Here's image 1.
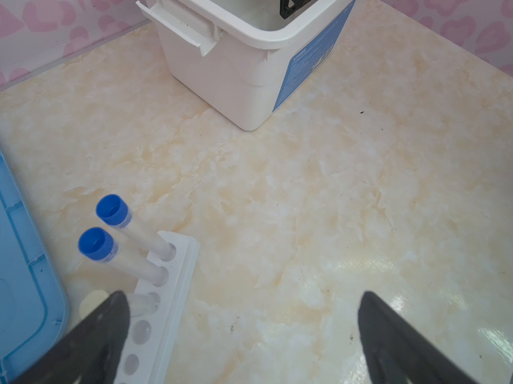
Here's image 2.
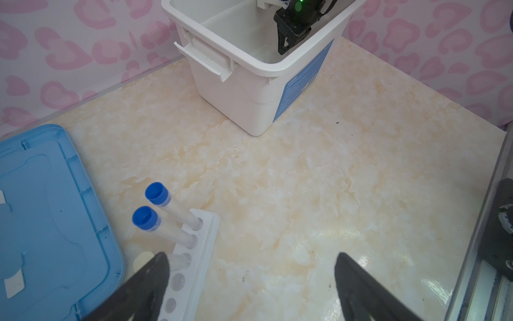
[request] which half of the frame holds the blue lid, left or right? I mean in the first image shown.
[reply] left
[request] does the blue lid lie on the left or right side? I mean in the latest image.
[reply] left
